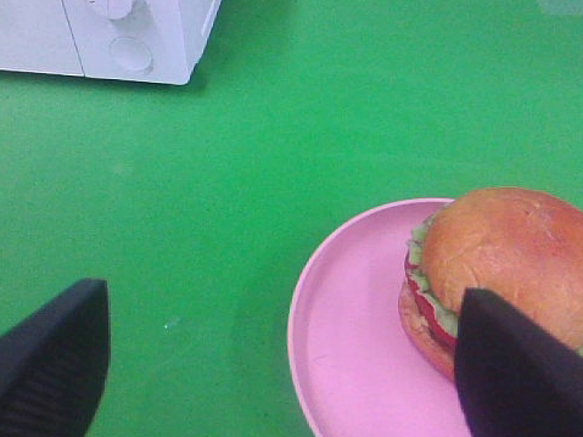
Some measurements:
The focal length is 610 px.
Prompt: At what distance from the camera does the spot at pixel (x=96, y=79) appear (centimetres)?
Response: Approximately 55.1 cm.

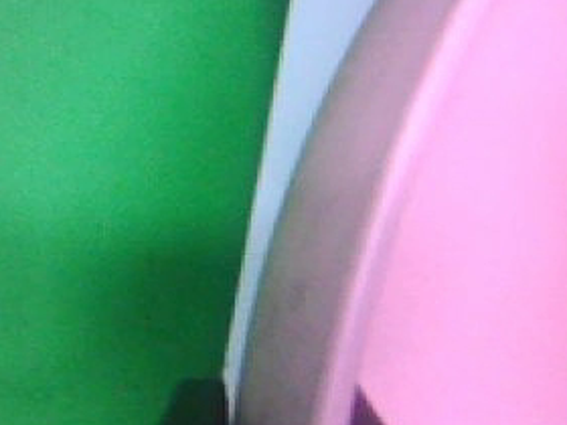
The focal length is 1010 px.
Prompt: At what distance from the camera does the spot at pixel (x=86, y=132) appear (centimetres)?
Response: Approximately 17.0 cm.

